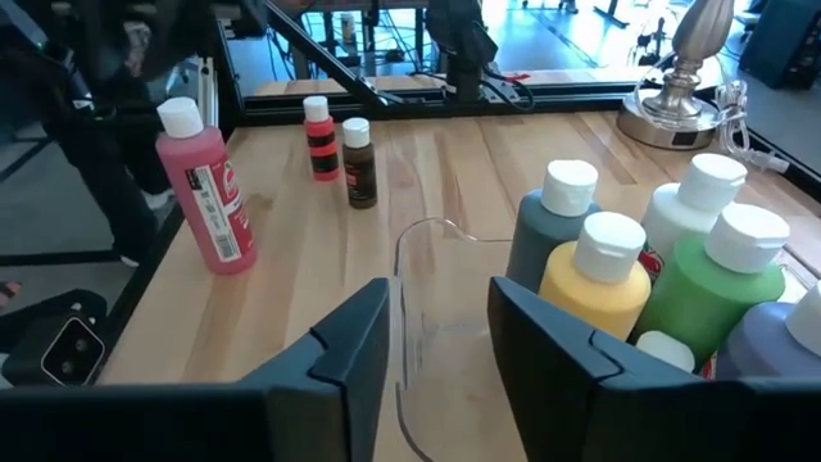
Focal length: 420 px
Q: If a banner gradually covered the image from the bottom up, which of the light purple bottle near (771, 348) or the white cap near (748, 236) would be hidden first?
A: the light purple bottle
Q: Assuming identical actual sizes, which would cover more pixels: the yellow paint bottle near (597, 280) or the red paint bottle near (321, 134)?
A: the yellow paint bottle
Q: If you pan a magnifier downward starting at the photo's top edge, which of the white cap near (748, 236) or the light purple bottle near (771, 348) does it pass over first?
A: the white cap
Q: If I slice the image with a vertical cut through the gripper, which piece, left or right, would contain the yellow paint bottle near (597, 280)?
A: right
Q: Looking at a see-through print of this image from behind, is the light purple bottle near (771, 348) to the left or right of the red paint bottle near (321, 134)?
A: left
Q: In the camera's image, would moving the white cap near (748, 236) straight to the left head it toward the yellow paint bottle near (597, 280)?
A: yes
